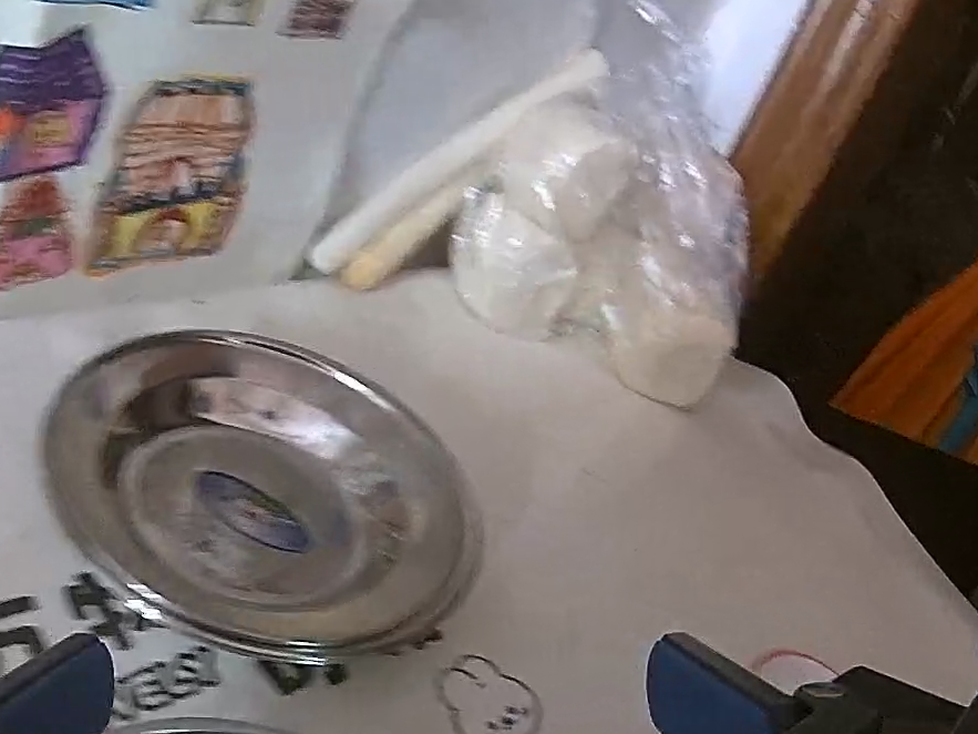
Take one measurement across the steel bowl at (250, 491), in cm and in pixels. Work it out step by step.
True size ≈ 16.4 cm
Opposite edges: (49, 413), (470, 581)
Apparent size = √((470 - 49)² + (581 - 413)²) = 453 px
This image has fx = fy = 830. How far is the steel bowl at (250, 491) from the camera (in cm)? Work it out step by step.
Distance = focal length × true size / apparent size = 830 × 16.4 / 453 = 30.0 cm
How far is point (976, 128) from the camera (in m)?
0.66
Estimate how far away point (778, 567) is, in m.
0.44
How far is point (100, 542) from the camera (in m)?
0.25
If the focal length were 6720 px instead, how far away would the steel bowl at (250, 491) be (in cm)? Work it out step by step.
Distance = focal length × true size / apparent size = 6720 × 16.4 / 453 = 243.3 cm
